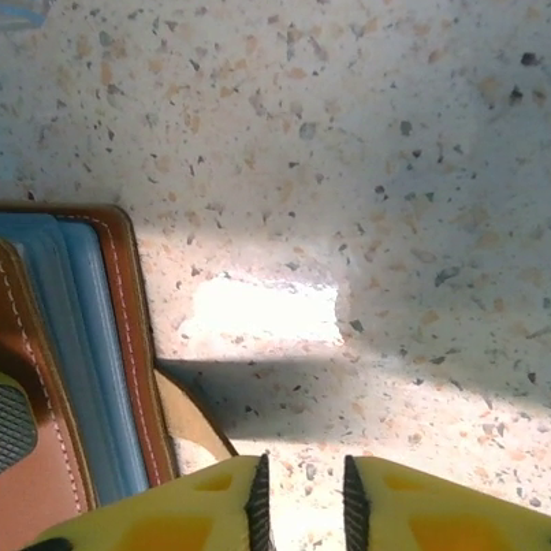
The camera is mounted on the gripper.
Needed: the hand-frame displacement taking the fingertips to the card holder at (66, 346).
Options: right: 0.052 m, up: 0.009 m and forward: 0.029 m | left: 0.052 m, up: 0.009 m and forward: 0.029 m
left: 0.052 m, up: 0.009 m and forward: 0.029 m
